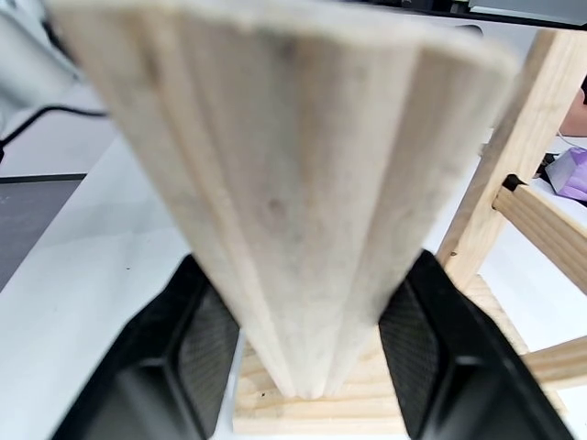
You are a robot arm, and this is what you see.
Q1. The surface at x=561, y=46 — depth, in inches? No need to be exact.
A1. ~5 in

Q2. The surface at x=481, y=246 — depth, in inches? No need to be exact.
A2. ~7 in

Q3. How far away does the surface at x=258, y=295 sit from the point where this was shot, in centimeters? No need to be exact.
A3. ~6 cm

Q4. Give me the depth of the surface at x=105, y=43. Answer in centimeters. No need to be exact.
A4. ~4 cm

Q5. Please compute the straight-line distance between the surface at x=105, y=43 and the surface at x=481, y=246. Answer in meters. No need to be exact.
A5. ~0.22 m

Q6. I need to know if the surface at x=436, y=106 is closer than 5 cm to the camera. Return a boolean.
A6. true

